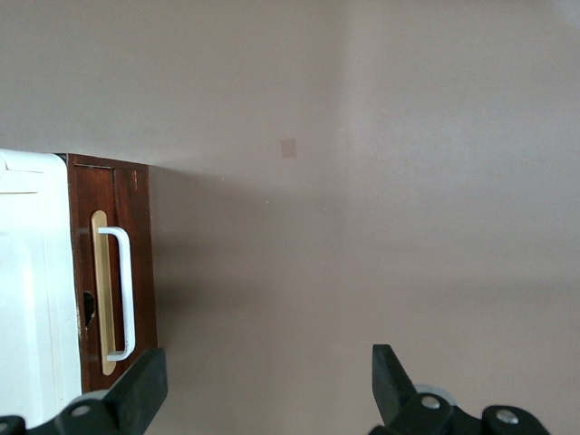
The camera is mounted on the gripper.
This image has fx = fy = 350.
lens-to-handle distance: 434 mm.
